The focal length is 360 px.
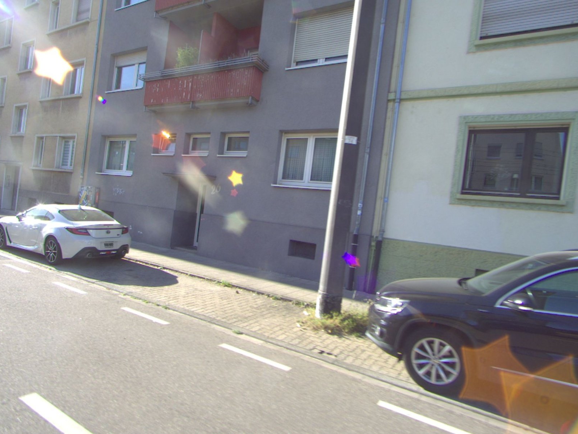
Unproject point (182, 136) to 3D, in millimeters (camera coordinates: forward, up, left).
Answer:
(11807, 2580, 3561)

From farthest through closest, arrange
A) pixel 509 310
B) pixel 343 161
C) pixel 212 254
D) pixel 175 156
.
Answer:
1. pixel 175 156
2. pixel 212 254
3. pixel 343 161
4. pixel 509 310

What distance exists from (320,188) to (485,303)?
6.11 metres

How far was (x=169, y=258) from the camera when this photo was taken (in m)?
10.1

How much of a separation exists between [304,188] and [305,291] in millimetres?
2729

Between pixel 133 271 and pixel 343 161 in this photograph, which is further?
pixel 133 271

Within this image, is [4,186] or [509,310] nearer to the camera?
[509,310]

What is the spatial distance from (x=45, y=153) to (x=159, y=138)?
771 centimetres

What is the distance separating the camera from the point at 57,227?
792 cm

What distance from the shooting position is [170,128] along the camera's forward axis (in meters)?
12.1

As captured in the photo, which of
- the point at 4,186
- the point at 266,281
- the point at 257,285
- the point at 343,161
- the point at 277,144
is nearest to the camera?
the point at 343,161

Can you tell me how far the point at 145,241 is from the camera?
40.4ft

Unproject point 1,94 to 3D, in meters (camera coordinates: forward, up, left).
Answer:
(19.36, 6.51, 15.87)

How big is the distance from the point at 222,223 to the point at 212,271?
2037 mm

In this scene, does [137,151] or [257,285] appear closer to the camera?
[257,285]

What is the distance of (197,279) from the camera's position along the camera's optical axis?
315 inches

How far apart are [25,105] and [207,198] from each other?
13.5 metres

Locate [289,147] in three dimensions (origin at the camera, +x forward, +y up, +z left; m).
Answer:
(10.26, 1.91, -0.02)

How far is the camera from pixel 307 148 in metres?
9.76

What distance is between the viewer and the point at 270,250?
31.9 ft

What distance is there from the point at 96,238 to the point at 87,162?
8163mm

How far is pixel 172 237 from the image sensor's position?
11679 mm

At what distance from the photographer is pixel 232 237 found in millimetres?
10407
